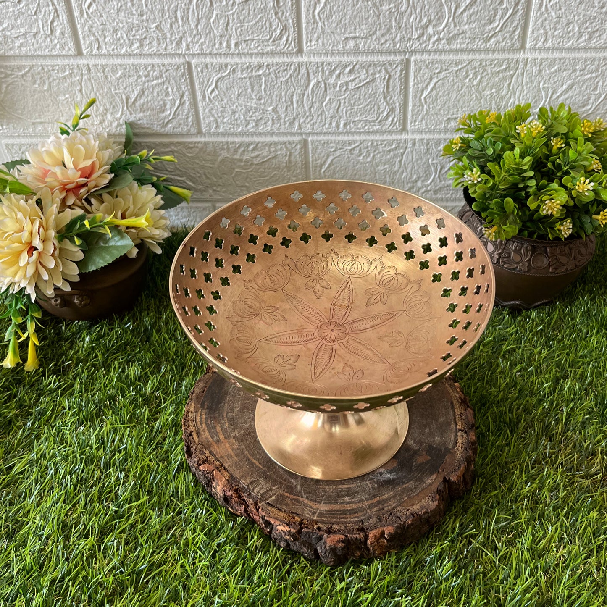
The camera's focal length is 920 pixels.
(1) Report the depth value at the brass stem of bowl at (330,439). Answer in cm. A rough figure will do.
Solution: ~68 cm.
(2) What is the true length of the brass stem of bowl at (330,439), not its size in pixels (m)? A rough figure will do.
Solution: ~0.11 m.
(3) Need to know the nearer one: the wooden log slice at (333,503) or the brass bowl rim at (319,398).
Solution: The brass bowl rim.
